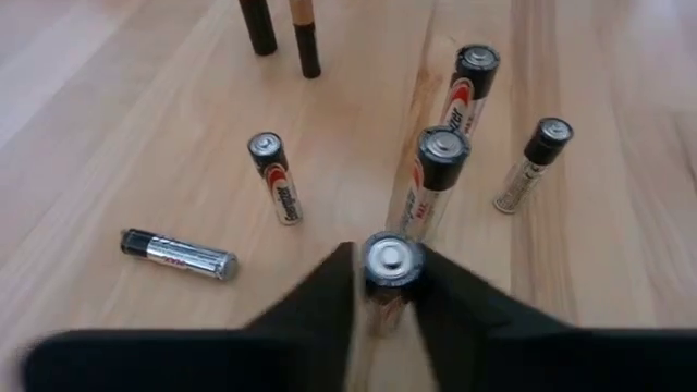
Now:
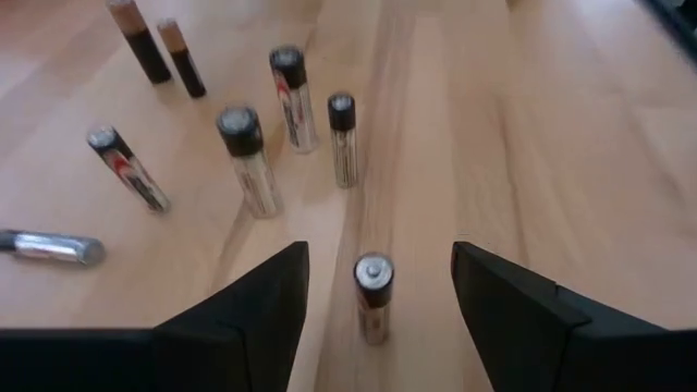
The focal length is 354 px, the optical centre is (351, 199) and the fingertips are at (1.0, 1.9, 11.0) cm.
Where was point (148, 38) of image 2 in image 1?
[262, 4]
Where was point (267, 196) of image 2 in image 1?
[434, 224]
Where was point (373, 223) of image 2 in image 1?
[545, 263]
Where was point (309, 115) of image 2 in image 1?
[473, 125]
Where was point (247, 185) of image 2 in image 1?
[420, 214]
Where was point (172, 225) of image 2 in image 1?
[308, 240]
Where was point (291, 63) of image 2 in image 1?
[485, 67]
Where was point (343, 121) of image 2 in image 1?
[546, 155]
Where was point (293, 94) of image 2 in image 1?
[472, 102]
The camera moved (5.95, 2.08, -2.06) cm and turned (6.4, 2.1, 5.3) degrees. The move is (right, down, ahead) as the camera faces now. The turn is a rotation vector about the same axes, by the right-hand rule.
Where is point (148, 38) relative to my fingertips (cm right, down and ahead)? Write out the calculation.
Match in image 1: (262, 4)
Lens distortion: small
With the camera's turn undone = (262, 4) rotated by (-6.4, -2.1, -5.3) degrees = (238, 60)
Shift in x = 238 − 148 = 90 px
Pixels from centre = 238 − 351 = -113 px
Depth = (focal length × move right − pixels from centre × move ahead) ÷ shift = (354 × 5.95 − (-113) × (-2.06)) ÷ 90 = (2106.3 − 232.78) ÷ 90 = 1873.52 ÷ 90 = 20.8 cm
Right of the camera = (x − centre x) × depth ÷ focal length = (148 − 351) × 20.8 ÷ 354 = -11.9 cm
Down from the camera = (y − centre y) × depth ÷ focal length = (38 − 199) × 20.8 ÷ 354 = -9.5 cm
From the fingertips = (right, down, depth) − fingertips = (-11.9, -9.5, 20.8) − (1.0, 1.9, 11.0) = (-12.9, -11.4, 9.8) cm
Between the fingers? no
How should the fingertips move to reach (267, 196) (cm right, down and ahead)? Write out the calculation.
Match in image 1: (434, 224)
Lens distortion: small
With the camera's turn undone = (434, 224) rotated by (-6.4, -2.1, -5.3) degrees = (425, 257)
Shift in x = 425 − 267 = 158 px
Pixels from centre = 425 − 351 = 74 px
Depth = (focal length × move right − pixels from centre × move ahead) ÷ shift = (354 × 5.95 − 74 × (-2.06)) ÷ 158 = (2106.3 − (-152.44)) ÷ 158 = 2258.74 ÷ 158 = 14.3 cm
Right of the camera = (x − centre x) × depth ÷ focal length = (267 − 351) × 14.3 ÷ 354 = -3.4 cm
Down from the camera = (y − centre y) × depth ÷ focal length = (196 − 199) × 14.3 ÷ 354 = -0.1 cm
From the fingertips = (right, down, depth) − fingertips = (-3.4, -0.1, 14.3) − (1.0, 1.9, 11.0) = (-4.4, -2.0, 3.3) cm
Between the fingers? no
